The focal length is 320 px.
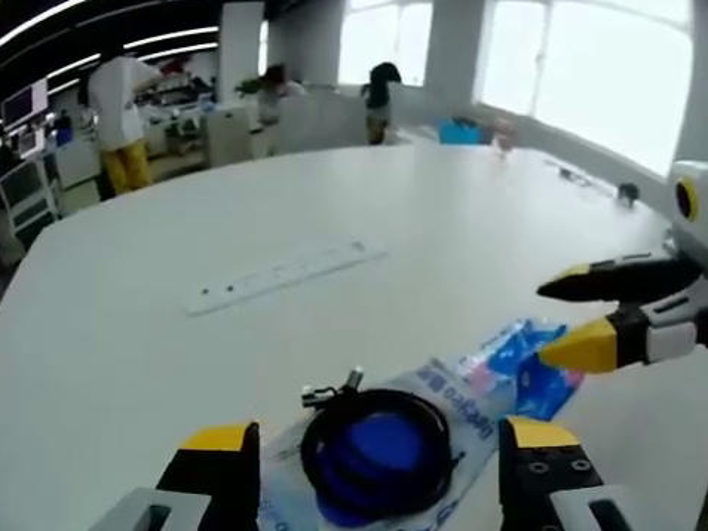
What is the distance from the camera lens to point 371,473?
184 millimetres

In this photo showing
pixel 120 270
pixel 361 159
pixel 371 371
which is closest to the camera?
pixel 371 371

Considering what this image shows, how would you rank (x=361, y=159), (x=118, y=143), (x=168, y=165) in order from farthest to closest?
(x=168, y=165) → (x=118, y=143) → (x=361, y=159)

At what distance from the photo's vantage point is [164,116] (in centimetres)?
232.8

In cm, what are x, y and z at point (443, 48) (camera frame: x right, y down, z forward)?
(80.5, -210.1, 240.5)

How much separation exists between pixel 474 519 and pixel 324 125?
158.6 cm

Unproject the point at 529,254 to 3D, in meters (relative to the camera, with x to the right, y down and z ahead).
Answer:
(0.309, -0.025, 0.498)

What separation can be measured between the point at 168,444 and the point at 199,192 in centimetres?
59.9

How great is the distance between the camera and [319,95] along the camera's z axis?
139.7 centimetres

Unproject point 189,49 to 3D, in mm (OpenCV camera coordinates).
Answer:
(-2947, -3884, 4050)

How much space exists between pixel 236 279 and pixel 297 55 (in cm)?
551.9

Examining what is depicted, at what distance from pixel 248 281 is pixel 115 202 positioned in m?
0.588

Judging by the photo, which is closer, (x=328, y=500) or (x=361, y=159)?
(x=328, y=500)

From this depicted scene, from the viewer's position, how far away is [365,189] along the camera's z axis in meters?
0.690

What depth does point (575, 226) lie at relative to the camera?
2.106 feet

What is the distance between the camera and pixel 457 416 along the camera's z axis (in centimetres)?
23.6

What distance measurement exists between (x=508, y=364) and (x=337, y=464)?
8.06 inches

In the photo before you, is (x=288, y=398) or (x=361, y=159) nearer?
(x=288, y=398)

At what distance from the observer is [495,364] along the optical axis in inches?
11.47

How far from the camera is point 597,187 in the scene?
1.080 meters

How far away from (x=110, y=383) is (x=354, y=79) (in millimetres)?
4251

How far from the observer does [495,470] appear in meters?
0.200

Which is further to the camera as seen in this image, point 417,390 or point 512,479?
point 417,390
